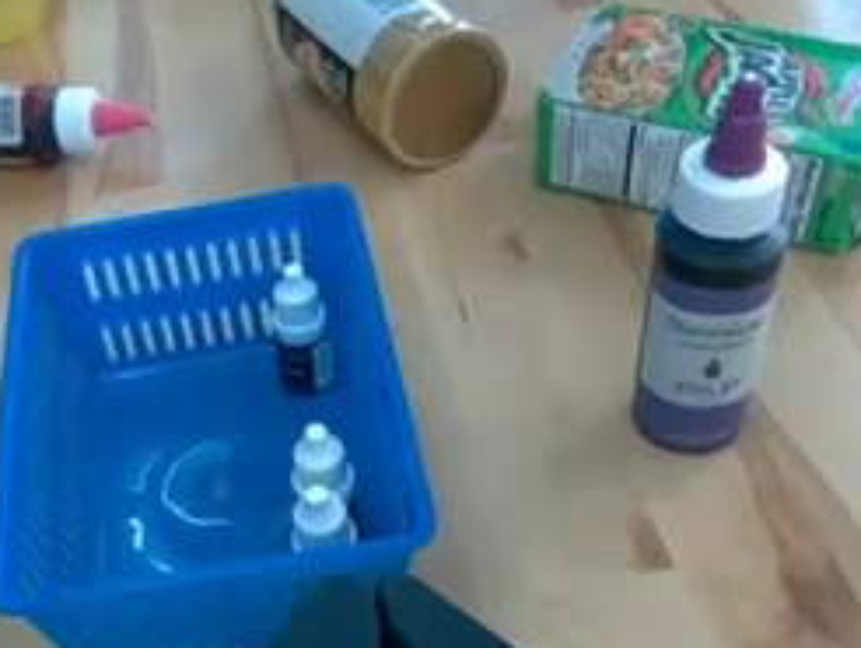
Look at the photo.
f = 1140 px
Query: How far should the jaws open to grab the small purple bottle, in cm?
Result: 3.2
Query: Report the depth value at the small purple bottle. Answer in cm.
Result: 29.8
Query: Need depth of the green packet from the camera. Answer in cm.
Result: 42.7
